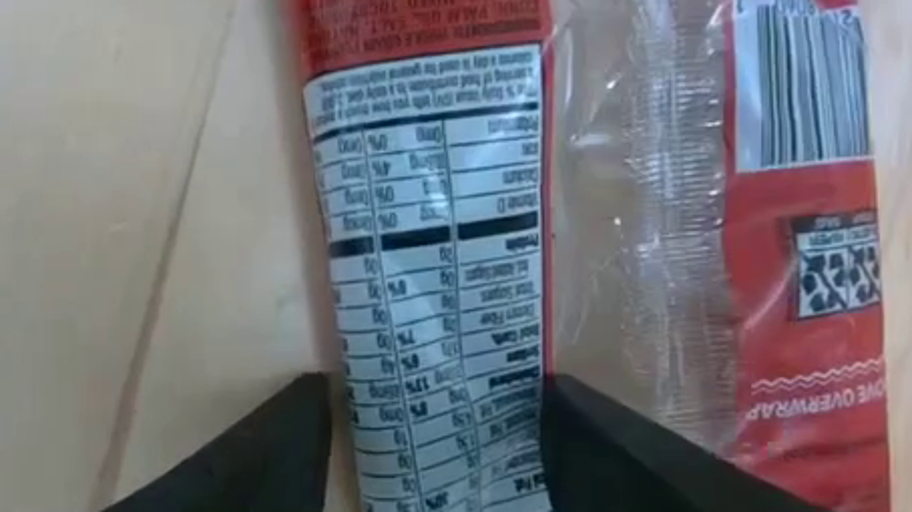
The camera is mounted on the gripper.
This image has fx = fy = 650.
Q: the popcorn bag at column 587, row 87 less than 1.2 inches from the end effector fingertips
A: nope
